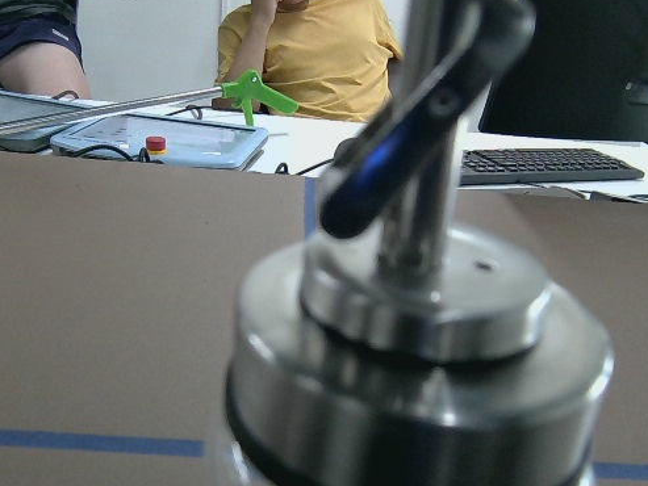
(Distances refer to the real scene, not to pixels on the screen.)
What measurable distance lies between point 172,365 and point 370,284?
0.907 ft

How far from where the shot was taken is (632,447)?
1.019ft

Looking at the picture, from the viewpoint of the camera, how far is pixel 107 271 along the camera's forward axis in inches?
16.40

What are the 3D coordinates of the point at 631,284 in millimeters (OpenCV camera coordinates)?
(243, 33, 487)

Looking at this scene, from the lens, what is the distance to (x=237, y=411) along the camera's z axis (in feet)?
0.262

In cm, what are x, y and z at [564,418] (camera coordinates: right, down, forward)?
(2.7, 2.0, 6.8)

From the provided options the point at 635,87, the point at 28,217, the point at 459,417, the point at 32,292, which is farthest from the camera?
the point at 635,87

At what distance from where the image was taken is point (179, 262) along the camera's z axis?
440mm

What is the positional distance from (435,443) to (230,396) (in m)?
0.030

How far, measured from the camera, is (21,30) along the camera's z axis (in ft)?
4.773

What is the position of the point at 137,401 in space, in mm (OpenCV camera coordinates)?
(-94, 80, 300)

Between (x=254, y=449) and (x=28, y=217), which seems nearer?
(x=254, y=449)

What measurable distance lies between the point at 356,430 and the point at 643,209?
0.678m

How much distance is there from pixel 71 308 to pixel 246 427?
32.8cm

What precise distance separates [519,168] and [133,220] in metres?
0.741

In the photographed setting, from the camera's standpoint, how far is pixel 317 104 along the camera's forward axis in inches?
61.18

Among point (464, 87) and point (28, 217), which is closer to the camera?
point (464, 87)

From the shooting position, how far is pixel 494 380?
0.071 metres

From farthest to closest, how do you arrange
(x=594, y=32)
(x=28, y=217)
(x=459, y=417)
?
(x=594, y=32) → (x=28, y=217) → (x=459, y=417)

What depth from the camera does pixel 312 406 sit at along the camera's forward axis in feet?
0.229

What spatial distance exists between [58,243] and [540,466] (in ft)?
1.435

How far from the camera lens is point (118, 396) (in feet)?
0.990

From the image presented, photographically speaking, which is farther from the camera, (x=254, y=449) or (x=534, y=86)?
(x=534, y=86)
